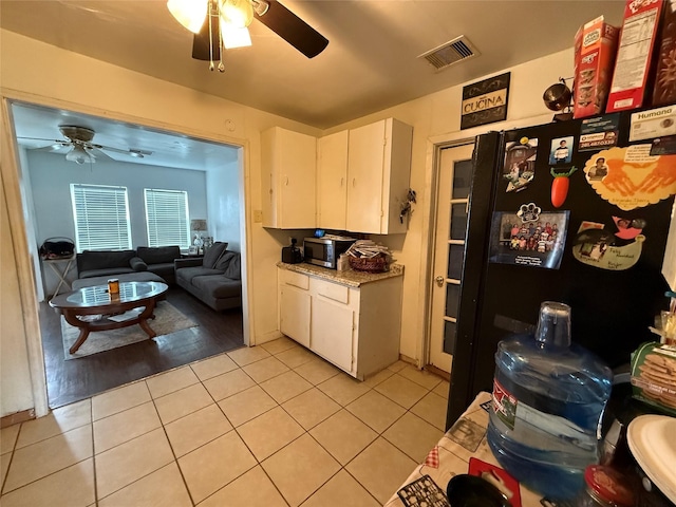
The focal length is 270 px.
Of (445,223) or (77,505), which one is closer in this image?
(77,505)

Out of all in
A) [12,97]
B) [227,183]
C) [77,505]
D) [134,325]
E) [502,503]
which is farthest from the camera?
[227,183]

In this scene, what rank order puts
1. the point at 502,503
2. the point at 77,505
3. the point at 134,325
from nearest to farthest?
the point at 502,503 < the point at 77,505 < the point at 134,325

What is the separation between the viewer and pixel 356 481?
1.46 meters

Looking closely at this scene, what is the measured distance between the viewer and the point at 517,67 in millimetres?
1834

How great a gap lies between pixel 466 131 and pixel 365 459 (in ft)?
7.74

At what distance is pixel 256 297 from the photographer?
9.46 ft

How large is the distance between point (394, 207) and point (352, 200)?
16.8 inches

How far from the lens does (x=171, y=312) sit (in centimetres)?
387

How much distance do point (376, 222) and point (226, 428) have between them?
74.5 inches

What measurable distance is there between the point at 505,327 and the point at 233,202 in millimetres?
5212

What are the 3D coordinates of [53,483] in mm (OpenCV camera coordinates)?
(-1487, 1200, 1410)

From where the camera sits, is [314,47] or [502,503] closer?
[502,503]

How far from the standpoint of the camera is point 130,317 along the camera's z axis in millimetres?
3326

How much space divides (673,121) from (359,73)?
1.79m

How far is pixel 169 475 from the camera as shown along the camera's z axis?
4.78ft

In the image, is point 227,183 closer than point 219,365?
No

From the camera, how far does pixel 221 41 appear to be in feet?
4.38

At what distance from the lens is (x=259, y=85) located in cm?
219

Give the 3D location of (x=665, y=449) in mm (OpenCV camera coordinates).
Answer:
(508, 303, 418)

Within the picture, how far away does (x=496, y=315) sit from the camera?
961 millimetres

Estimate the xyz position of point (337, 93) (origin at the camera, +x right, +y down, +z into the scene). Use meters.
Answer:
(0.00, -1.36, 2.30)

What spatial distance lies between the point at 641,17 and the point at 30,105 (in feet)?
9.69
